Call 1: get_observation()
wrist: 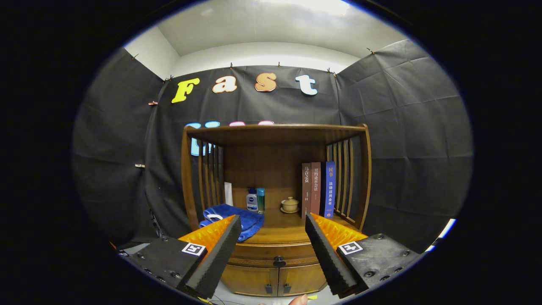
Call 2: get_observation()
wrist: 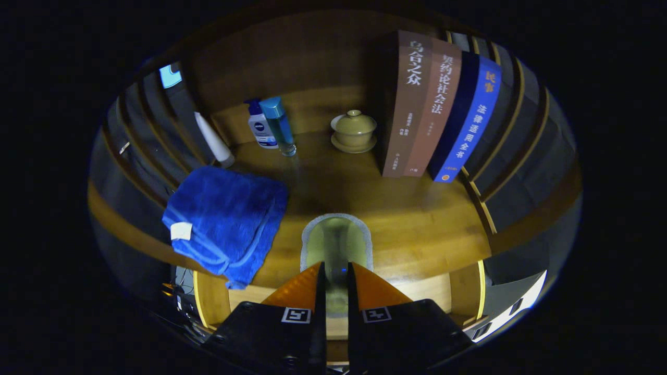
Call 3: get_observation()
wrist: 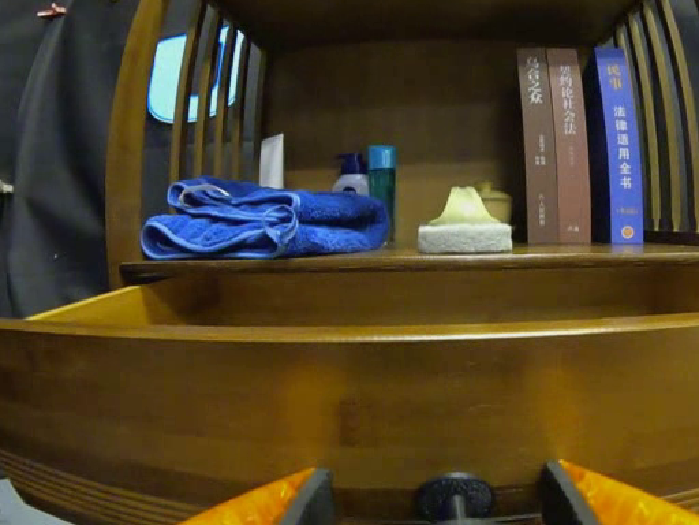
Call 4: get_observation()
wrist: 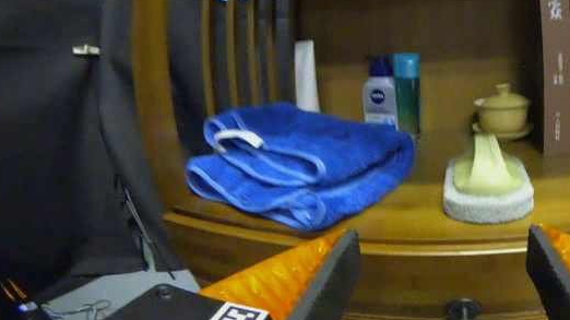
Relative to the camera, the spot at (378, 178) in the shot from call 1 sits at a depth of 76.3 cm.
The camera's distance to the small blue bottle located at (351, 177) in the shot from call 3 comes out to 60.4 cm.
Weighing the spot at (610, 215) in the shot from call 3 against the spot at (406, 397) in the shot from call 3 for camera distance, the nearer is the spot at (406, 397) in the shot from call 3.
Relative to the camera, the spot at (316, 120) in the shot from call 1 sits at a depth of 109.0 cm.
